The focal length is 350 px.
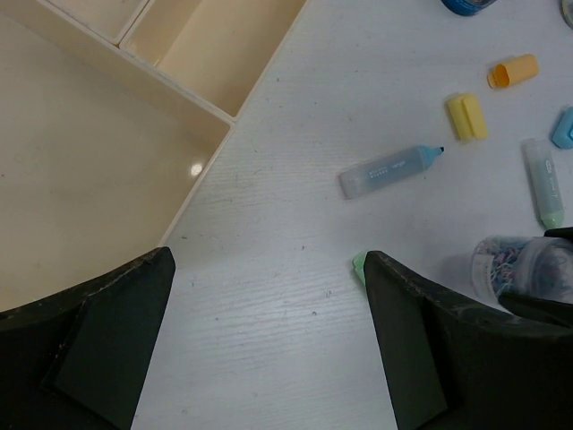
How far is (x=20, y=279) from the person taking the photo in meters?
0.23

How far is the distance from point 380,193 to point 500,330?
0.25 meters

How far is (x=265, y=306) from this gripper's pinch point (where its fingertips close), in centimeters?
14.3

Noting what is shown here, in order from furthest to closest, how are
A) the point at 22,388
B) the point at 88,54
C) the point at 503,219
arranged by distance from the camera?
the point at 503,219, the point at 88,54, the point at 22,388

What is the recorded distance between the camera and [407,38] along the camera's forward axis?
318 mm

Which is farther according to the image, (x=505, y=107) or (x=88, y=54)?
(x=505, y=107)

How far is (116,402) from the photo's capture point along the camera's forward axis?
10.3cm

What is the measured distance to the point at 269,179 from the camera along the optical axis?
0.28 metres

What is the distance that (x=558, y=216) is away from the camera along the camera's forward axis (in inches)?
13.66

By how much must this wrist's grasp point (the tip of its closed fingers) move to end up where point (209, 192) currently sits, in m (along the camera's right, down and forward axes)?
(-0.049, -0.037, 0.121)

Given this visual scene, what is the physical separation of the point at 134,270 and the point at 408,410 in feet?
0.31

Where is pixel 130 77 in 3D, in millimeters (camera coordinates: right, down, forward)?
(-93, -88, 217)

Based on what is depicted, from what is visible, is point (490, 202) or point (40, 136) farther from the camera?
point (490, 202)

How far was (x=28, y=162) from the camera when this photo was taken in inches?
9.30

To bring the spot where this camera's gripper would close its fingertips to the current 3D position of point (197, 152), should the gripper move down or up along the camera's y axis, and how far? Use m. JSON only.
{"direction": "up", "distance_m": 0.066}

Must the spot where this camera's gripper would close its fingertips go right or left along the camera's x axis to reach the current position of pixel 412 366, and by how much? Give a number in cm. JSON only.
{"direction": "right", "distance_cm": 4.2}

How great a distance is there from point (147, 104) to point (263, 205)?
0.374 feet

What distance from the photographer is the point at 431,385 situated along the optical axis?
84 millimetres

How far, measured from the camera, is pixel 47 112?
239 mm

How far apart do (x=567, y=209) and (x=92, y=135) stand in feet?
1.49

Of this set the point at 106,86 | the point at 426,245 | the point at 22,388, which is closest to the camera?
the point at 22,388

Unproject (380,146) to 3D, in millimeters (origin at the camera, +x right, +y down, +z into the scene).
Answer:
(89, -63, 309)

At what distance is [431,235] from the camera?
1.056ft

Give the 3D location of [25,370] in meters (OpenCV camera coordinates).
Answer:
(-0.049, 0.029, 0.067)

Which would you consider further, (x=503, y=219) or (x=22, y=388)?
(x=503, y=219)

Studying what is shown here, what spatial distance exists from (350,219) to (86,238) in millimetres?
205

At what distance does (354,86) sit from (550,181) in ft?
0.72
